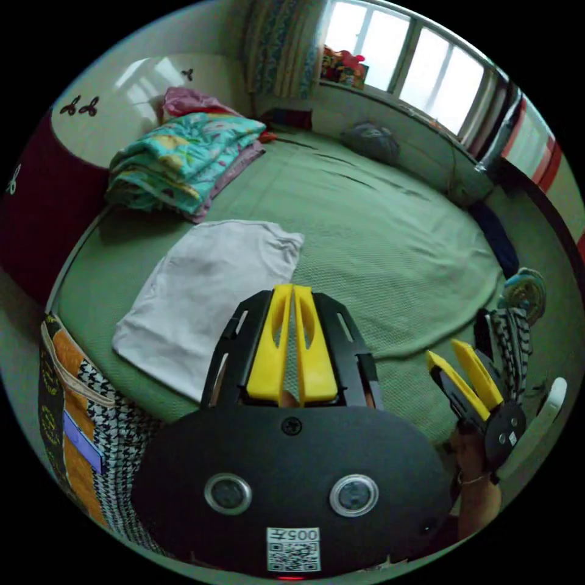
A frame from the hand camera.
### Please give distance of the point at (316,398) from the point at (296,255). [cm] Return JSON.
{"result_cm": 31.2}

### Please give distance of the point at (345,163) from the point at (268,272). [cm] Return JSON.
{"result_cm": 75.2}

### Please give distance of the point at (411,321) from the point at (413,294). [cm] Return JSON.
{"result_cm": 7.6}

